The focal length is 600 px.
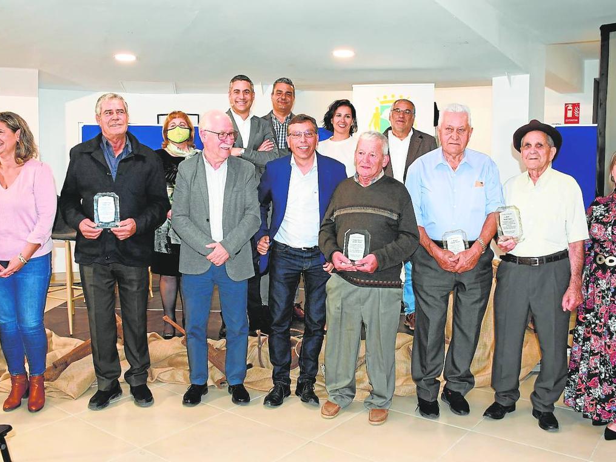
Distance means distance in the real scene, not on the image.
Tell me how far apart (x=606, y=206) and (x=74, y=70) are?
5755 mm

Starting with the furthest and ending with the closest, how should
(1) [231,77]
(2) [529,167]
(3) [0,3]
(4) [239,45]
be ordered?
(1) [231,77] → (4) [239,45] → (3) [0,3] → (2) [529,167]

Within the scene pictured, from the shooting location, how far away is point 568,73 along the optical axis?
7621 millimetres

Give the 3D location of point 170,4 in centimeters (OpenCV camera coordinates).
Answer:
(-97, -159, 423)

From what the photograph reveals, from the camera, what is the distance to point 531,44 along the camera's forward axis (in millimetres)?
6231

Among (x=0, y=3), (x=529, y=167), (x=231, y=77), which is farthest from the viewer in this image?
(x=231, y=77)

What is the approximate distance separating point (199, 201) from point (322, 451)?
149 cm

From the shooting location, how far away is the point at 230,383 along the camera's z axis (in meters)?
3.60

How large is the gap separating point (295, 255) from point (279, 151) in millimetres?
813

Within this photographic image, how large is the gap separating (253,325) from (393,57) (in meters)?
3.16

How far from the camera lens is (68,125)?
8.15m

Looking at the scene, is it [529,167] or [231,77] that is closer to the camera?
[529,167]

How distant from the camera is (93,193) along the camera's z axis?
131 inches

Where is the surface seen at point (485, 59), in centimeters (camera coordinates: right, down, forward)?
(175, -169, 586)

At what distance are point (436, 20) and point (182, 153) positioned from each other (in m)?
2.16

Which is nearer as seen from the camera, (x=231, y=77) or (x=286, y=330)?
(x=286, y=330)

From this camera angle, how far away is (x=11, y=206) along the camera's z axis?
10.8ft

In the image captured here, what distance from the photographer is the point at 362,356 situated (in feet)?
12.9

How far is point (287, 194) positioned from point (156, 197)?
752 millimetres

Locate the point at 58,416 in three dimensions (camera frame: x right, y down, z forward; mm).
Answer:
(-1400, 1044, 3387)

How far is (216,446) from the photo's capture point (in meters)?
3.01

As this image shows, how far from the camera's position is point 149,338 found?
4.41 metres

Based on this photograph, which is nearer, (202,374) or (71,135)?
(202,374)
